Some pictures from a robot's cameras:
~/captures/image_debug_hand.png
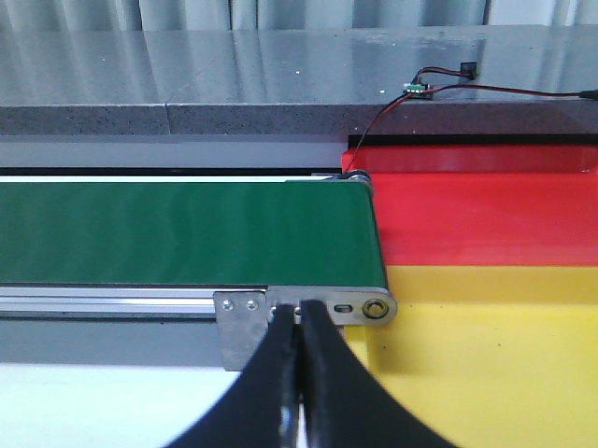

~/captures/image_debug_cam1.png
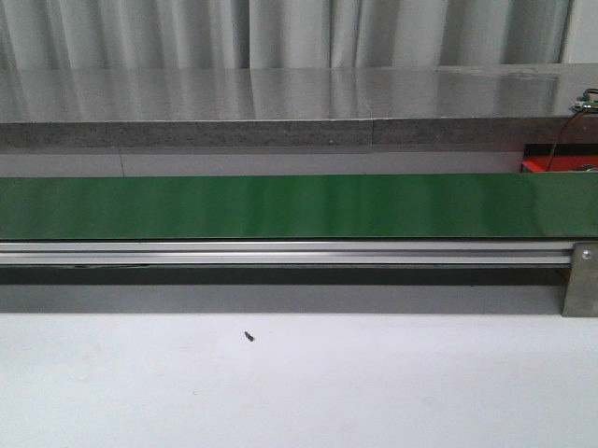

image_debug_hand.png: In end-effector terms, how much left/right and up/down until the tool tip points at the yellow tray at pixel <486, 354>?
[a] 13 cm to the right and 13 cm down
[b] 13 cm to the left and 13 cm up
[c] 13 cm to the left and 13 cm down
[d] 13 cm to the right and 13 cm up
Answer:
[a]
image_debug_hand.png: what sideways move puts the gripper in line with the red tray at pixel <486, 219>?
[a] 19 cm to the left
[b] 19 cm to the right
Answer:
[b]
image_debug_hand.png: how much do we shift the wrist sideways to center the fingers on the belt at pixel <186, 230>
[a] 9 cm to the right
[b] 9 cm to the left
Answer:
[b]
